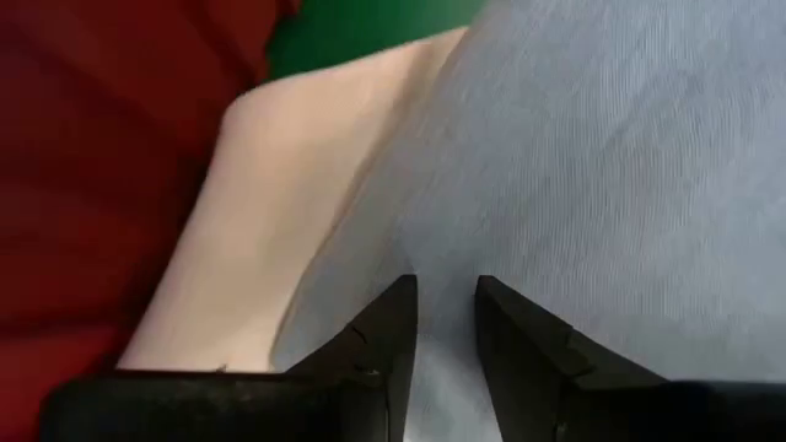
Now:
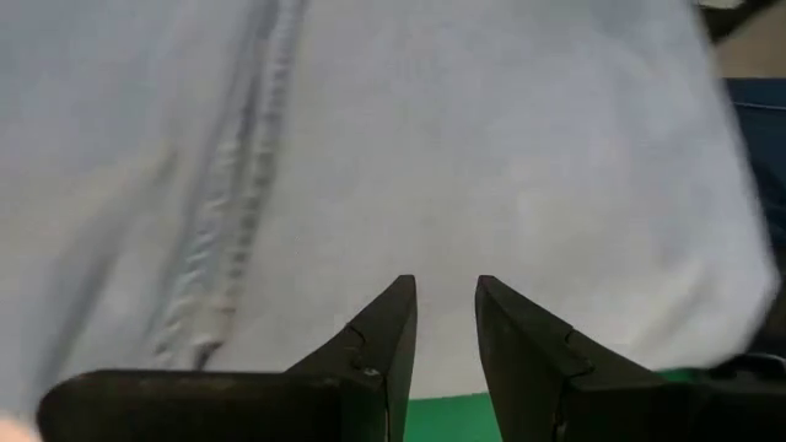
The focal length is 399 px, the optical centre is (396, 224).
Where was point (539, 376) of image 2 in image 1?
on the gripper
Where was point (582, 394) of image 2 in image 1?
on the gripper
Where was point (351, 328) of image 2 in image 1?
on the gripper
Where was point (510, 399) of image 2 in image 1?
on the gripper
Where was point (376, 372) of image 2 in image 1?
on the gripper
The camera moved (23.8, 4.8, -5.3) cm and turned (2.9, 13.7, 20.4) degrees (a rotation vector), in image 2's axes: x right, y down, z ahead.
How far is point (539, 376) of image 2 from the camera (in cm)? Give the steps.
Match in image 1: it moves with the camera, so can't triangulate
Depth by eye: about 6.4 cm
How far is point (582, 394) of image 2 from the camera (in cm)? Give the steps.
Match in image 1: it moves with the camera, so can't triangulate
Depth by eye: about 5.2 cm
